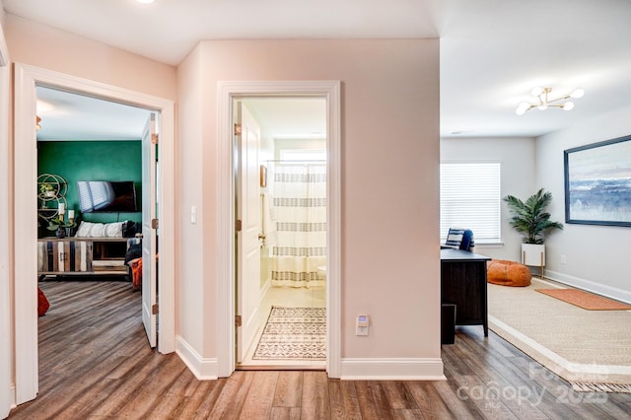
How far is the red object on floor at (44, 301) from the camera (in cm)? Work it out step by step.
Opposite edges: (40, 287), (40, 316)
Physical span ≈ 31.8 cm
Span in pixels = 316 - 287 = 29 px
Focal length ≈ 310 px
Distance = focal length × physical span / span in pixels = 310 × 31.8 / 29 = 339.9 cm
